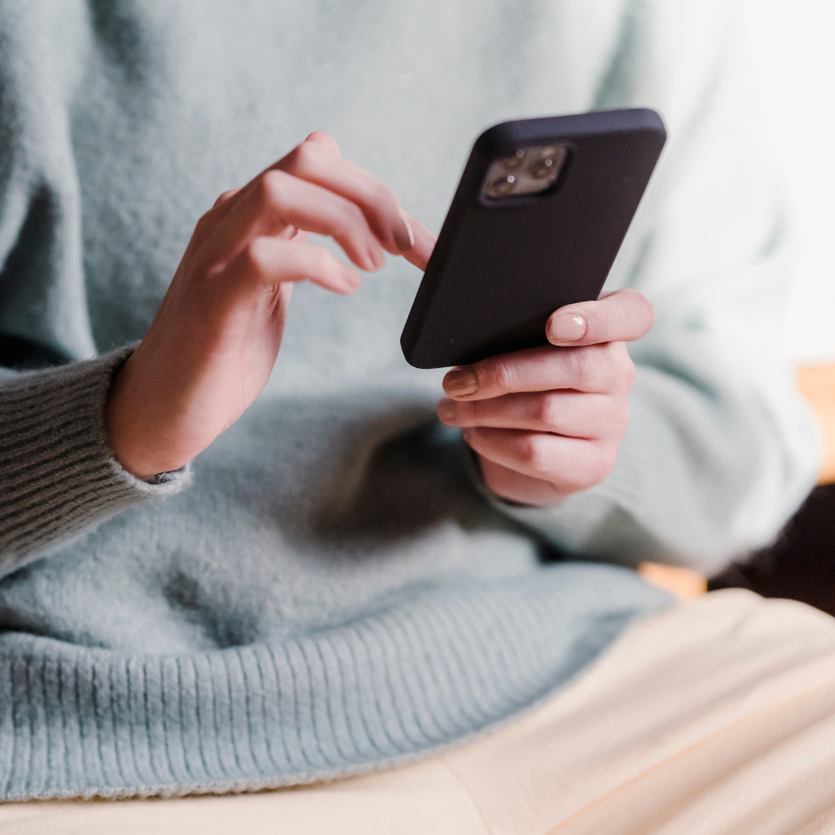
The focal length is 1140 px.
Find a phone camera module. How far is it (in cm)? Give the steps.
Position in the image: (524, 172)
Opposite edges: (481, 189), (567, 154)
Apparent size = √((567 − 481)² + (189 − 154)²) = 93 px
Actual size ≈ 3.8 cm
Depth = focal length × actual size / apparent size = 1140 × 3.8 / 93 = 46.6 cm
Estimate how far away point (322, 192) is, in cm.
45.9
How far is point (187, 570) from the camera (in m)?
0.644
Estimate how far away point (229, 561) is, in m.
0.648
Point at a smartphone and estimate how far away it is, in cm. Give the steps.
Position in the image: (530, 231)
Opposite edges: (417, 366), (638, 108)
Apparent size = √((638 − 417)² + (366 − 108)²) = 340 px
Actual size ≈ 14.6 cm
Depth = focal length × actual size / apparent size = 1140 × 14.6 / 340 = 49.0 cm
